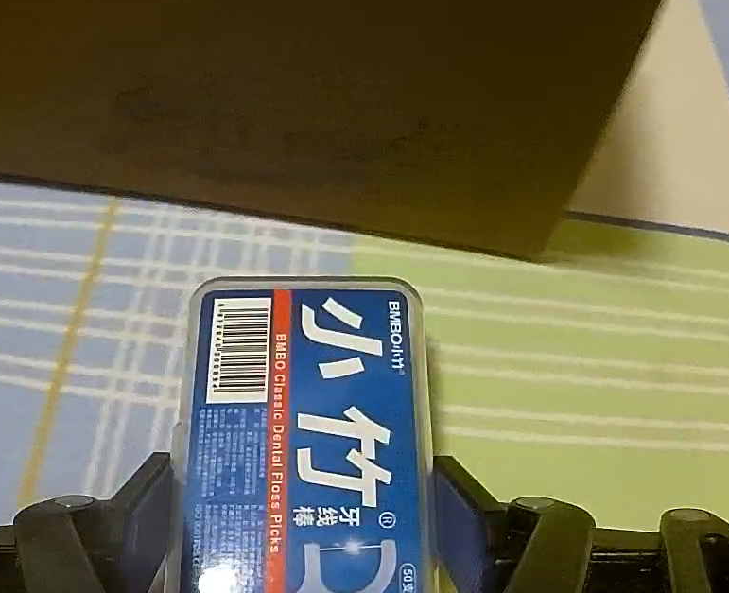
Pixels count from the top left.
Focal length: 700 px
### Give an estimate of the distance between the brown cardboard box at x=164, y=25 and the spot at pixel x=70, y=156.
About 6.8 cm.

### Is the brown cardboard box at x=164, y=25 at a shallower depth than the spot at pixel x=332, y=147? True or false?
True.

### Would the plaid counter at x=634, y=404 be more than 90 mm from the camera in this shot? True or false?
True.

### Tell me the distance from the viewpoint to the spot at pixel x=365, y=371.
About 13.9 cm.

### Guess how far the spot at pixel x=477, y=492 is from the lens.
About 11.3 cm.

